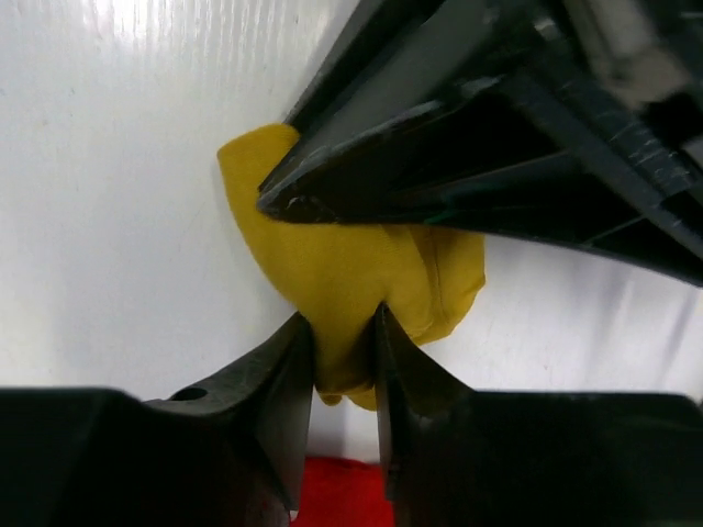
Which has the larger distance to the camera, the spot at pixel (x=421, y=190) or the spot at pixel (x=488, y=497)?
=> The spot at pixel (x=421, y=190)
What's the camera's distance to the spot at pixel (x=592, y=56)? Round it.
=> About 5 cm
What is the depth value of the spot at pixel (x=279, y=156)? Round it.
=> About 12 cm
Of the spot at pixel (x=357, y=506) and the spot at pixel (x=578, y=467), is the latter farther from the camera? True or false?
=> False
